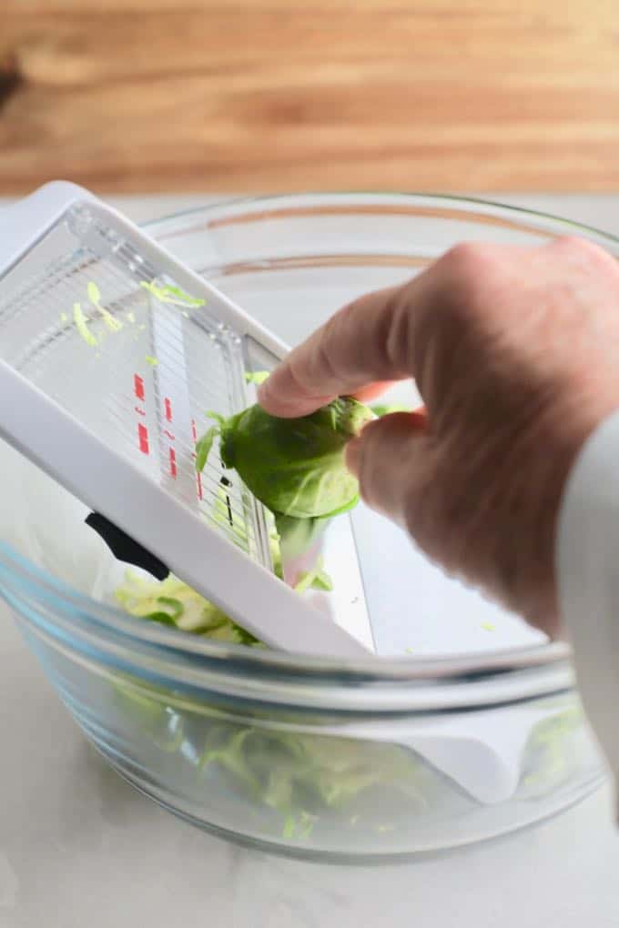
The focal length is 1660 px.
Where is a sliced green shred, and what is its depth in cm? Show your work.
Location: (172, 294)
Endpoints: (140, 285), (203, 305)
Apparent size = sqrt((203 - 140)^2 + (305 - 285)^2) = 66 px
Physical size ≈ 1.9 cm
Distance from the camera = focal length * physical size / apparent size = 1660 * 1.9 / 66 = 47.8 cm
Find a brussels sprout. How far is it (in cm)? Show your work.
Location: (292, 458)
Endpoints: (197, 447), (344, 465)
Apparent size = sqrt((344 - 197)^2 + (465 - 447)^2) = 148 px
Physical size ≈ 4.0 cm
Distance from the camera = focal length * physical size / apparent size = 1660 * 4.0 / 148 = 44.9 cm
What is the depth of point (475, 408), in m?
0.348
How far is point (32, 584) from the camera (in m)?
0.374
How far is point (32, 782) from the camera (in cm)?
43.4
